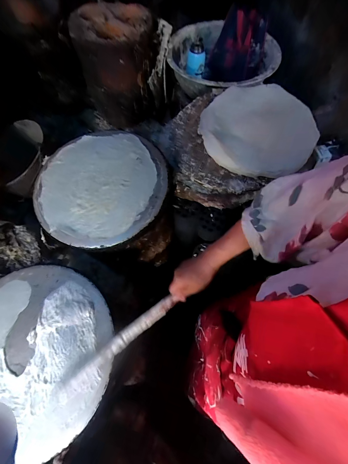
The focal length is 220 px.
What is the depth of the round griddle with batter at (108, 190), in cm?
61.1
